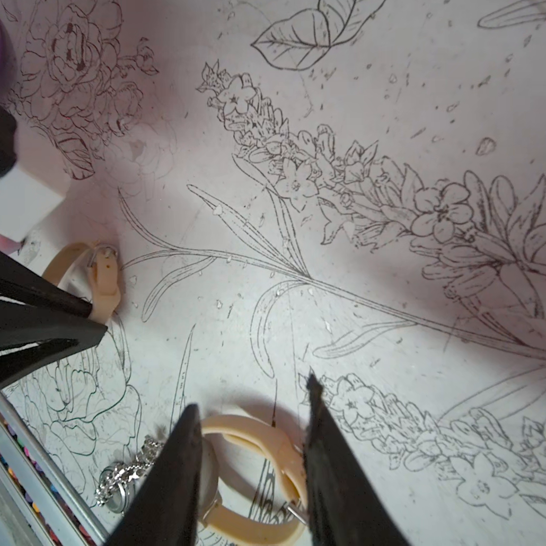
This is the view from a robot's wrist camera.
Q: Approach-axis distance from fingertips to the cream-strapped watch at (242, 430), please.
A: 0.046 m
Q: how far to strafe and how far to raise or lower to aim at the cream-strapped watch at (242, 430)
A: left by 0.006 m, then down by 0.067 m
